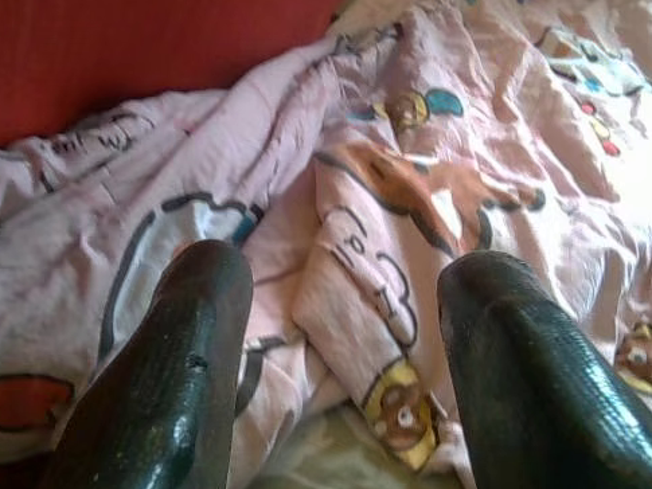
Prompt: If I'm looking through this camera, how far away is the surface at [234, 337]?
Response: It's 3.4in away.

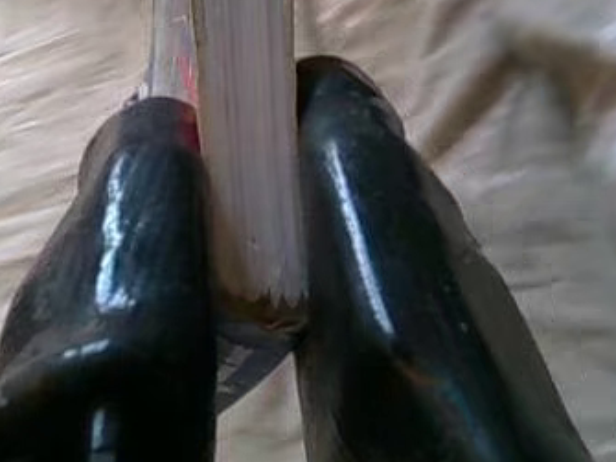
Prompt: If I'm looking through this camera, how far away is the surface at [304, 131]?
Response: It's 2.9in away.

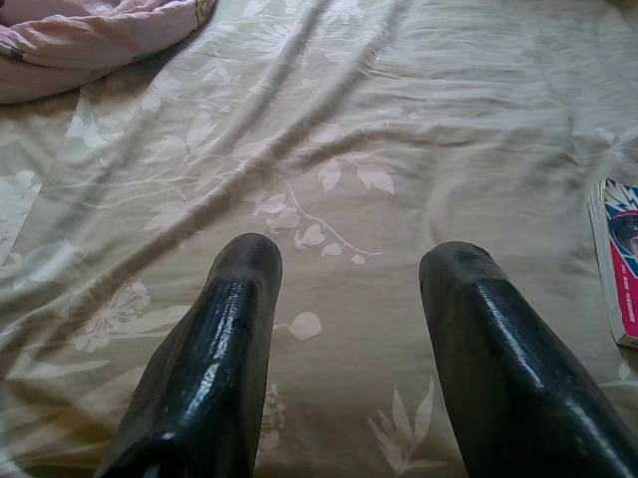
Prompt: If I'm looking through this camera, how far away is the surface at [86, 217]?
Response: It's 13.4in away.

